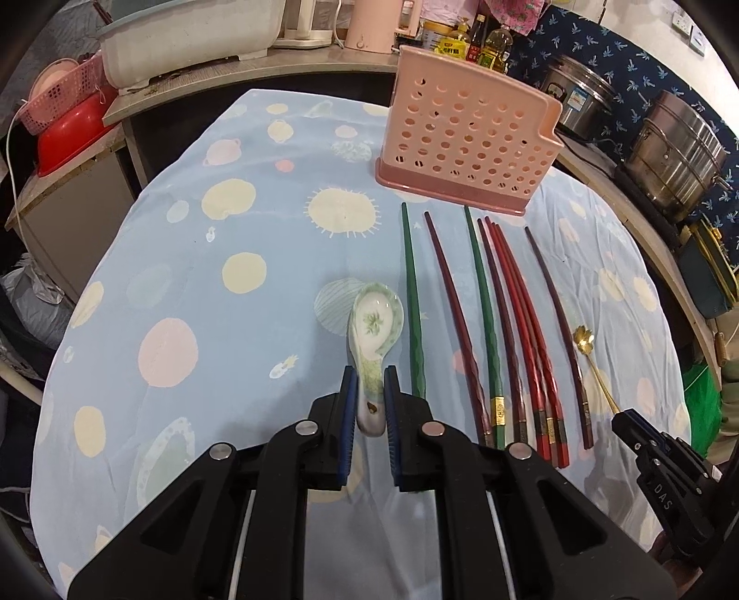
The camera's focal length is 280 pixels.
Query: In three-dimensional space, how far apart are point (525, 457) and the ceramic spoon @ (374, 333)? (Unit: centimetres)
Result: About 10.1 cm
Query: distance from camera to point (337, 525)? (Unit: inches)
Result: About 4.4 in
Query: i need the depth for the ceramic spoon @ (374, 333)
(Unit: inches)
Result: About 5.8 in
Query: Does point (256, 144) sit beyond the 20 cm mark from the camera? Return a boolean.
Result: True
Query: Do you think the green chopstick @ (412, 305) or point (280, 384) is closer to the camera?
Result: Point (280, 384)
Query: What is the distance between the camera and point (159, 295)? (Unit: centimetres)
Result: About 16.5 cm
